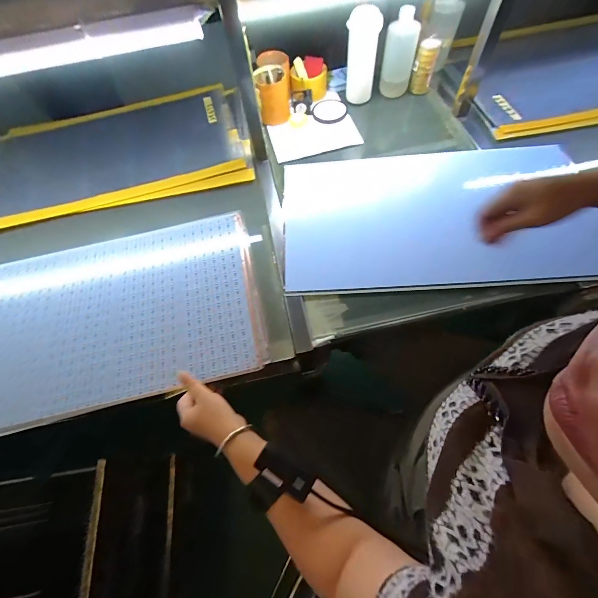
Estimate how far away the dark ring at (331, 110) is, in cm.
78.7
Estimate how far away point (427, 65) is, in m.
0.750
